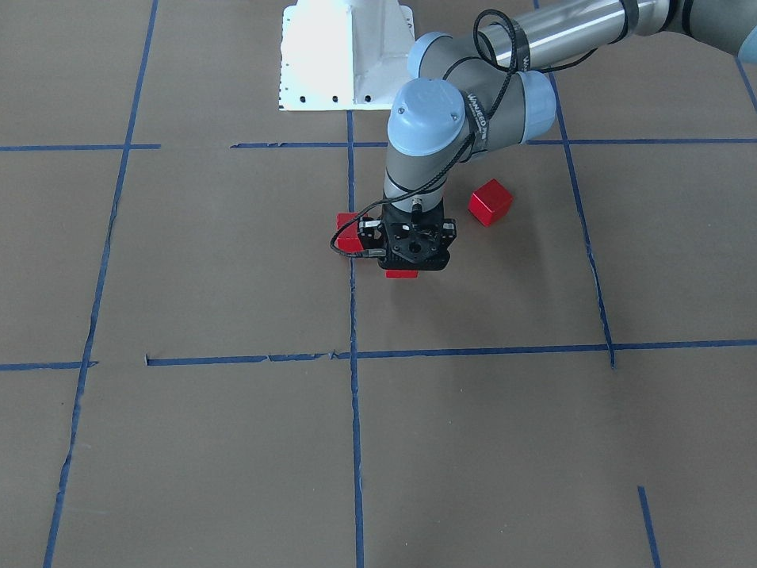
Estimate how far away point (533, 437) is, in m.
0.794
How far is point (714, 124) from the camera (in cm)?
105.7
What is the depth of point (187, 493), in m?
0.748
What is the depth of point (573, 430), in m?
0.806
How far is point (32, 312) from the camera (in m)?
0.840
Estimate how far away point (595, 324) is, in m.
0.875
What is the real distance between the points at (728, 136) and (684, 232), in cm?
25.6
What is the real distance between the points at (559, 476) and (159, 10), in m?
1.144
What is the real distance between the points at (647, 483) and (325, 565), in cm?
46.1
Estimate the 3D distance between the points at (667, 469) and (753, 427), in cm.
15.6
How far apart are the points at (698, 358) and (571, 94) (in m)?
0.548
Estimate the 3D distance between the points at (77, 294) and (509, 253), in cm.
69.4
